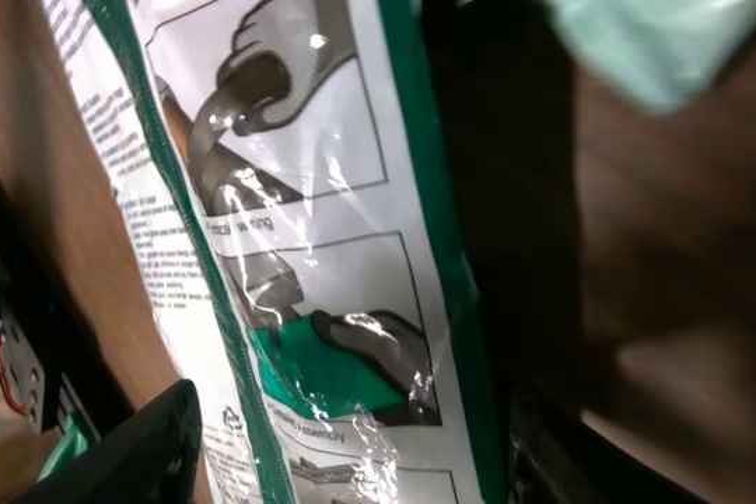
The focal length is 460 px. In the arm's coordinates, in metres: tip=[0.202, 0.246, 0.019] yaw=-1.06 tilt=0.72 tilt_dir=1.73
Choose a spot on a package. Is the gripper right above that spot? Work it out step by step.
Package: at (255, 107)
Spot straight below the gripper: (336, 416)
Gap right in the image ≈ -0.007 m
Gap up in the image ≈ 0.061 m
Image right, in the arm's axes = (cos(yaw), sin(yaw)) = (cos(-1.06), sin(-1.06)) = (0.489, -0.872)
Image up, in the arm's axes = (-sin(yaw), cos(yaw)) = (0.872, 0.489)
Move = gap right × image right + gap up × image up = -0.007 × (0.489, -0.872) + 0.061 × (0.872, 0.489) = (0.050, 0.036) m
Goal = tip + move = (0.202, 0.246) + (0.050, 0.036) = (0.252, 0.282) m
Length of the move = √(0.050² + 0.036²) = 0.062 m
Lined up (within 0.02 m)? 0.062 ≥ 0.02, so no
